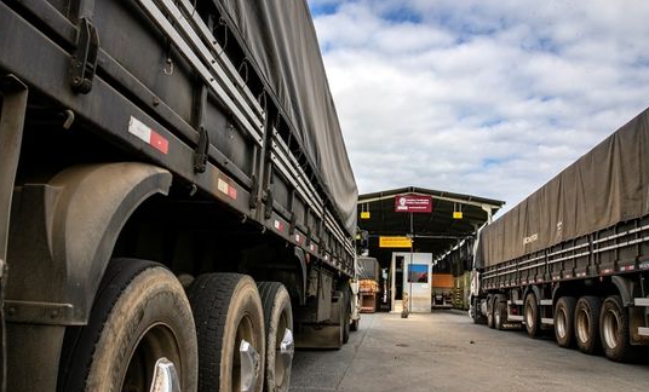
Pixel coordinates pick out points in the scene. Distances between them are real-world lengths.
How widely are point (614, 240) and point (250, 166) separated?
7.60m

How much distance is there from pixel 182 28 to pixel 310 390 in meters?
4.66

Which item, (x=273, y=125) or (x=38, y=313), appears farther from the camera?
(x=273, y=125)

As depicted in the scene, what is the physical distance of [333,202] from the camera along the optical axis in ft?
25.6

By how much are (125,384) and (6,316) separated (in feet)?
2.89

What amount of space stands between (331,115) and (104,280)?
17.1 feet

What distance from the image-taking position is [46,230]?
173 cm

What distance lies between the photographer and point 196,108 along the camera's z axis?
9.19 ft

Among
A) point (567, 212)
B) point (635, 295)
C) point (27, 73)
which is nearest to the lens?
point (27, 73)

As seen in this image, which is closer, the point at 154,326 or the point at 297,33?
the point at 154,326

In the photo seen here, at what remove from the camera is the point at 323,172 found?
22.2 ft

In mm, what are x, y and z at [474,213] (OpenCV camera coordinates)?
(8224, 970, 31414)

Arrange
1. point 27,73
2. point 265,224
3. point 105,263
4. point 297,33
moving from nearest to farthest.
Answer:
point 27,73
point 105,263
point 265,224
point 297,33

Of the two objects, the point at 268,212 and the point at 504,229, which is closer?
the point at 268,212

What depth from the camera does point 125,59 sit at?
7.08 ft

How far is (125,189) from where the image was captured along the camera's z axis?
204 centimetres

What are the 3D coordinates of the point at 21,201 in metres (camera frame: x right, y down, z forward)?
(-0.93, 0.02, 1.74)

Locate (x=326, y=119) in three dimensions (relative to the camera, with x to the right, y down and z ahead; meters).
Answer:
(0.02, -0.90, 6.71)

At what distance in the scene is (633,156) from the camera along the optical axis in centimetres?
880

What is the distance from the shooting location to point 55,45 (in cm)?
168

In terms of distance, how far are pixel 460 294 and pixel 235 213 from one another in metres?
31.1

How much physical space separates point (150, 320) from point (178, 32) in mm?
1238

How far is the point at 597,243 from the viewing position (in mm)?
9914
